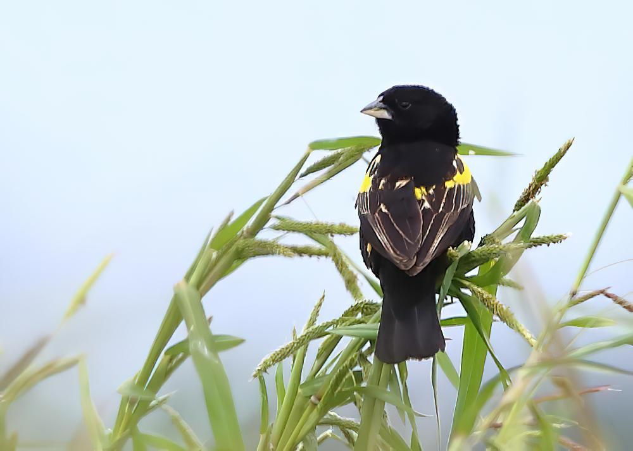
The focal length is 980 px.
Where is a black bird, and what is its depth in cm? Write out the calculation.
Location: (413, 214)
Opposite edges: (406, 358), (417, 85)
Size in the image = sqrt((417 - 406)^2 + (358 - 85)^2) = 273 px
Actual size ≈ 16.1 cm
Depth = focal length * actual size / size in the image = 980 * 16.1 / 273 = 57.8 cm
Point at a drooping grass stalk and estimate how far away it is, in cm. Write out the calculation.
Location: (203, 287)
Opposite edges: (112, 434), (307, 150)
Size in the image = sqrt((307 - 112)^2 + (434 - 150)^2) = 345 px
Actual size ≈ 15.0 cm
Depth = focal length * actual size / size in the image = 980 * 15.0 / 345 = 42.6 cm
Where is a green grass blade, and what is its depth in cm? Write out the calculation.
Location: (471, 367)
Opposite edges: (455, 439), (489, 263)
Size in the image = sqrt((489 - 455)^2 + (439 - 263)^2) = 179 px
Actual size ≈ 8.2 cm
Depth = focal length * actual size / size in the image = 980 * 8.2 / 179 = 44.9 cm
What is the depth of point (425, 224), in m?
0.55
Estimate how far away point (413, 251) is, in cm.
53.0
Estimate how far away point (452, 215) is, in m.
0.57
